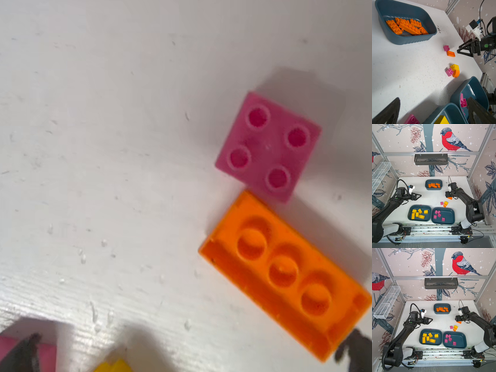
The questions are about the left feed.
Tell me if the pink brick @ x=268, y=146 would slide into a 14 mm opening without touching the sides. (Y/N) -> N.
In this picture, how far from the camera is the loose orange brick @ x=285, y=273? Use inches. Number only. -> 6.3
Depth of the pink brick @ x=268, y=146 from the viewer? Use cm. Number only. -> 15.1
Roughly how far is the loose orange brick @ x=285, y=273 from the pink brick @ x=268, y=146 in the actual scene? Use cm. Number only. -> 5.1
